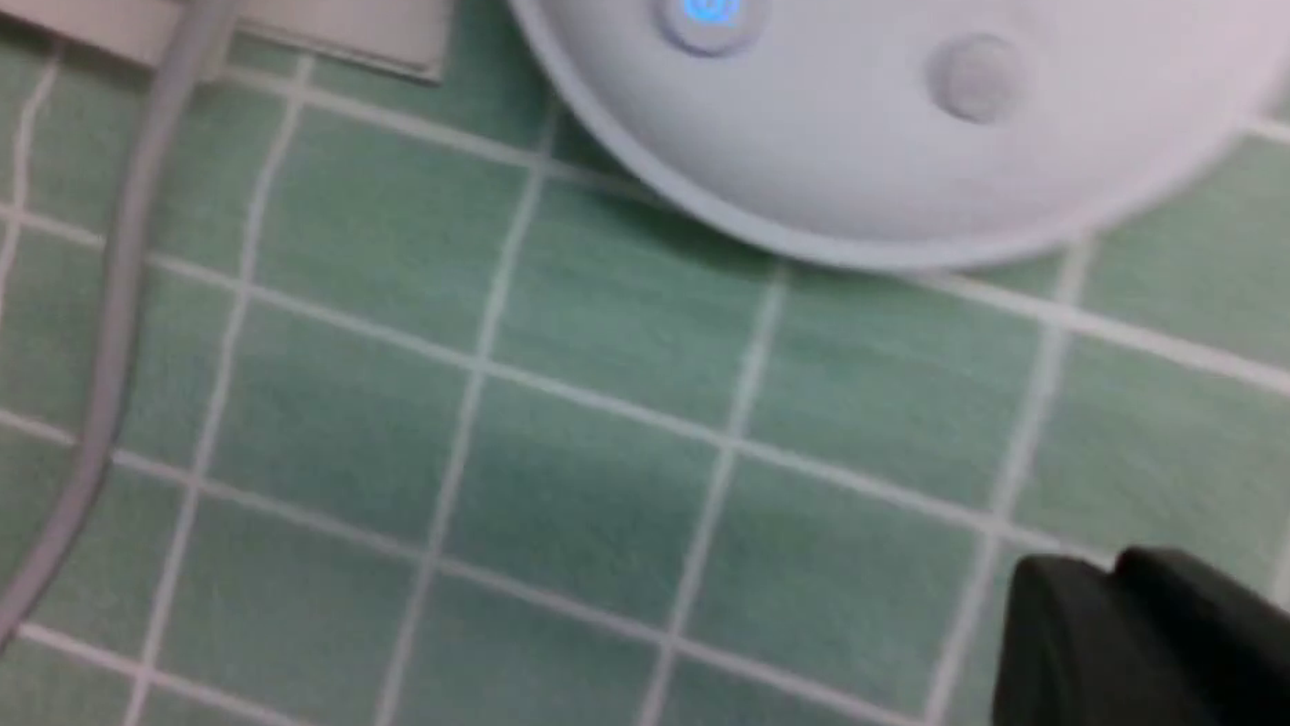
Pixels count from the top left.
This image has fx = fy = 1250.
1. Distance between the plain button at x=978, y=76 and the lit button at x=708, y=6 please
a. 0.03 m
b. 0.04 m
b
